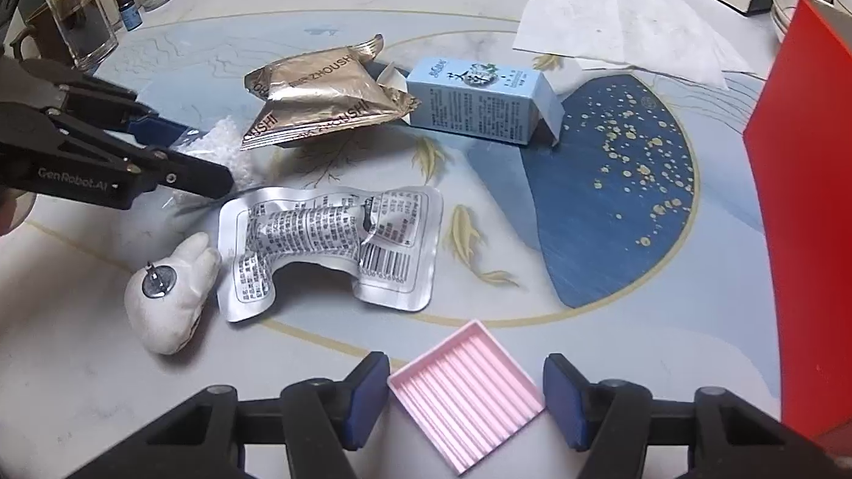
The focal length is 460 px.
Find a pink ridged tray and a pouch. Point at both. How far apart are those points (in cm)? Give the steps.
Pink ridged tray: at (466, 403), depth ≈ 15.1 cm
Pouch: at (332, 242), depth ≈ 19.1 cm
Offset across the image ≈ 8.2 cm
Depth offset = 19.1 - 15.1 = 4.0 cm
Total distance = √(offset across the image² + depth offset²) = √(8.2² + 4.0²) = 9.1 cm
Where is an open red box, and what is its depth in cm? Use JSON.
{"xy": [844, 237], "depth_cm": 13.5}
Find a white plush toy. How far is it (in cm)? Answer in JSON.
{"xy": [168, 298], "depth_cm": 16.6}
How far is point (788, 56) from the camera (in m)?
0.188
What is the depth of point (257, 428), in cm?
8.2
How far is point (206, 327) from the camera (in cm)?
18.6
